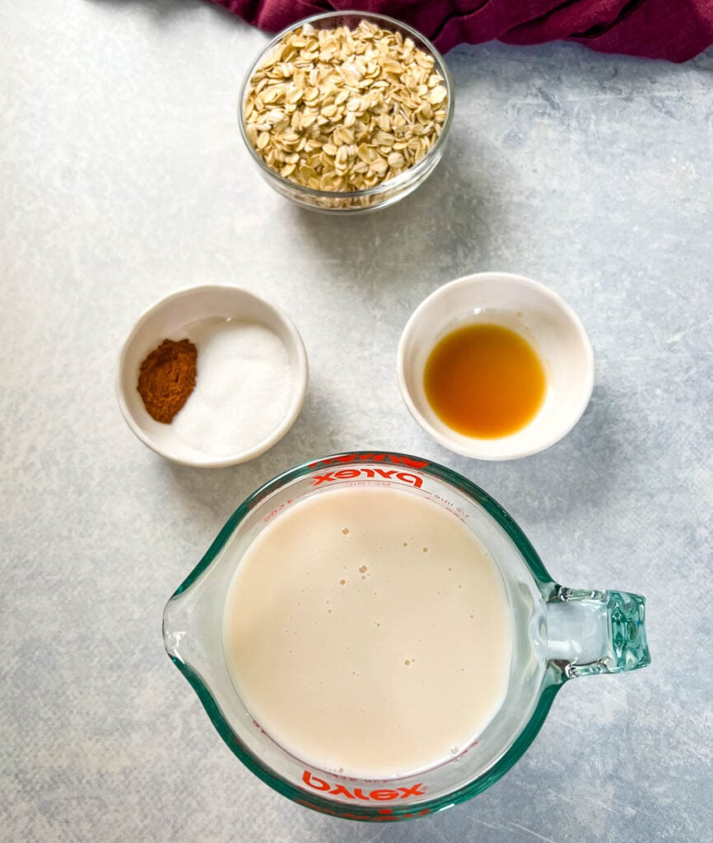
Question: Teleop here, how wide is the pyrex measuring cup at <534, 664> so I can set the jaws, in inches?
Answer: Approximately 6.0 in.

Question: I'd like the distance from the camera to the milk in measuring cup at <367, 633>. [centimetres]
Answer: Approximately 56.3 cm.

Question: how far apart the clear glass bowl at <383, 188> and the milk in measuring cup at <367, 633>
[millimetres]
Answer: Approximately 206 mm.

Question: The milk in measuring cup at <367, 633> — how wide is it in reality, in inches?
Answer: Approximately 5.1 in.

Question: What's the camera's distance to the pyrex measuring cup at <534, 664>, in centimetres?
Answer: Approximately 54.6 cm.

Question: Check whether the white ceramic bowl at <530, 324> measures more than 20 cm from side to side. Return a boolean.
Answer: False

